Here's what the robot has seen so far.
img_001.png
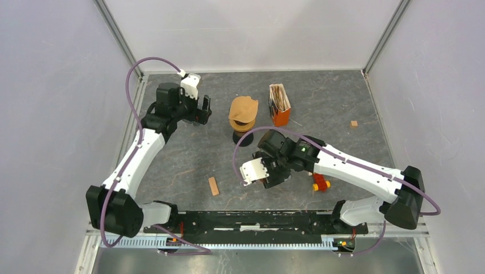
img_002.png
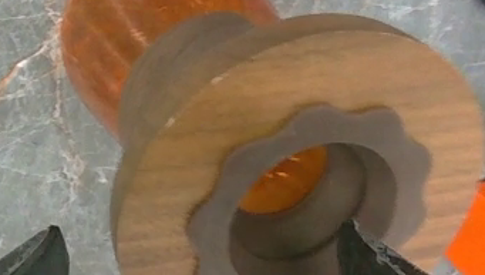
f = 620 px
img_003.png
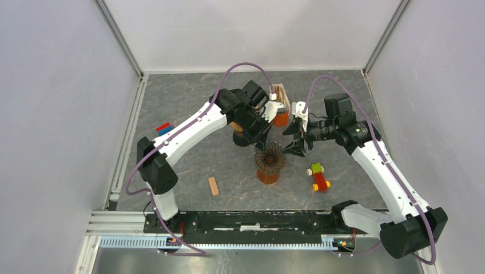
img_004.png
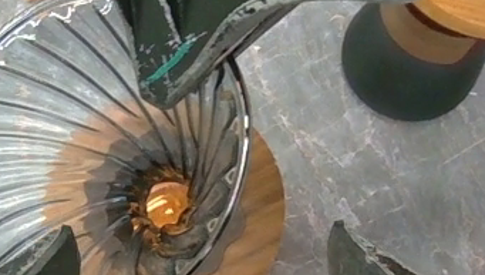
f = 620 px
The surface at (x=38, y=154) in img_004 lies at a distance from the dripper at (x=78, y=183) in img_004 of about 0.02 m.
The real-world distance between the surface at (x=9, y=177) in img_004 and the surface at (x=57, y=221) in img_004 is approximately 0.02 m.
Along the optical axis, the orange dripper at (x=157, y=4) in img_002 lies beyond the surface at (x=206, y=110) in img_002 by 0.07 m.
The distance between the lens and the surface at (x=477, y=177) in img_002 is 0.17 m.
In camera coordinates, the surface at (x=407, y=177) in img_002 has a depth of 0.16 m.
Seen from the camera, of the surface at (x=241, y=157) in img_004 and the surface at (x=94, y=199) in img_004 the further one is the surface at (x=94, y=199) in img_004.
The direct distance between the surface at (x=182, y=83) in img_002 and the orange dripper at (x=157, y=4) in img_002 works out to 0.08 m.
